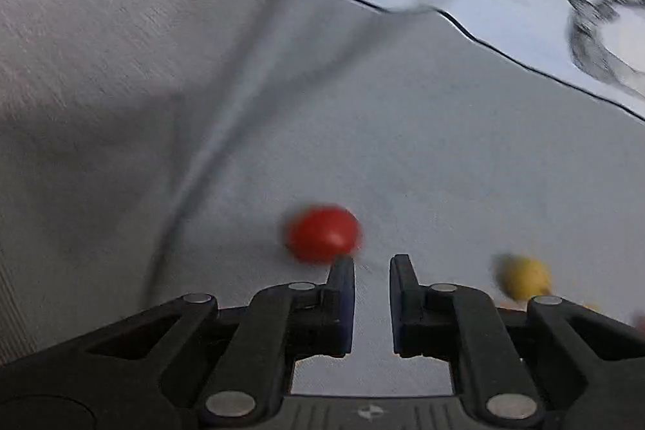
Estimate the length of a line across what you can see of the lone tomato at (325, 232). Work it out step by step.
Physical size ≈ 3.6 cm
Edge pixels: (289, 250), (356, 218)
Apparent size = sqrt((356 - 289)^2 + (250 - 218)^2) = 74 px
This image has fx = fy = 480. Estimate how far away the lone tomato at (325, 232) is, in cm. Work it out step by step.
Depth = focal length * physical size / apparent size = 480 * 3.6 / 74 = 23.4 cm
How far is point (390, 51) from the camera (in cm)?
32.3
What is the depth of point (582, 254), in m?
0.29
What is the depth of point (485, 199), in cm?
28.7
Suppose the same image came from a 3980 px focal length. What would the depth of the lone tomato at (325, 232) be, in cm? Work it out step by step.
Depth = focal length * physical size / apparent size = 3980 * 3.6 / 74 = 193.6 cm
